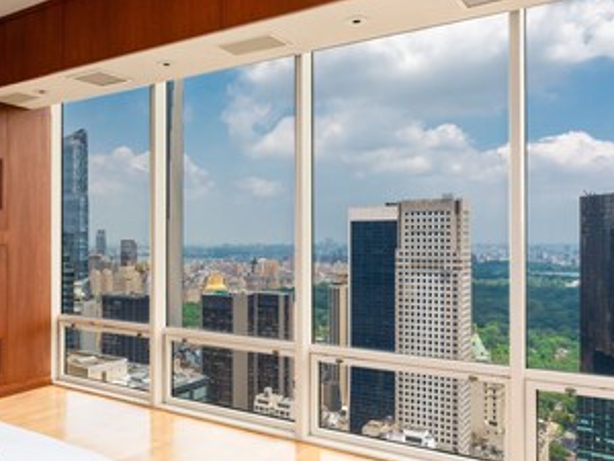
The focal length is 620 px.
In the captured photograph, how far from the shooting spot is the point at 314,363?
13.8 feet

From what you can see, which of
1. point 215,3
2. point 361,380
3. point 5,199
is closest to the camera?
point 215,3

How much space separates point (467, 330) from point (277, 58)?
79.0 inches

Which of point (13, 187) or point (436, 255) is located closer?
point (436, 255)

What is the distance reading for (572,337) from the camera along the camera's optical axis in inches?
139

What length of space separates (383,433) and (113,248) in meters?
2.70

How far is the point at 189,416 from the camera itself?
4524 mm

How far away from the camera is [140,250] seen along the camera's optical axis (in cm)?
501

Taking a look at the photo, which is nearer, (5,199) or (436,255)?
(436,255)

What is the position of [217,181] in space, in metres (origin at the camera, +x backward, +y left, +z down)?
(-4.67, 0.70, -0.37)

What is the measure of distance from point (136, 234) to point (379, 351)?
7.40 feet

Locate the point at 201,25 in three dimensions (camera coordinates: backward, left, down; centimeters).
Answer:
(-339, 60, -113)

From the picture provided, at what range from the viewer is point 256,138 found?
449 centimetres

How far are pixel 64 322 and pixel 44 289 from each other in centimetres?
37

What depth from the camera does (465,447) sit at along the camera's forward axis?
373 centimetres

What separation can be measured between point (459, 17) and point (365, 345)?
6.55ft

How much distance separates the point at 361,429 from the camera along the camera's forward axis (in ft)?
13.2

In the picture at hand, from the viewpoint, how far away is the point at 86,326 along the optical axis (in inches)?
208

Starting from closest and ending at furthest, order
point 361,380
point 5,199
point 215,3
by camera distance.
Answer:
point 215,3 → point 361,380 → point 5,199

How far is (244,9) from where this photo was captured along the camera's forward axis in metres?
3.26

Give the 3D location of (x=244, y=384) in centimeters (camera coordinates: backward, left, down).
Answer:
(-448, 47, 112)

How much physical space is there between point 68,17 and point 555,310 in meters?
3.43

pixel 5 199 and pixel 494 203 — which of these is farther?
pixel 5 199
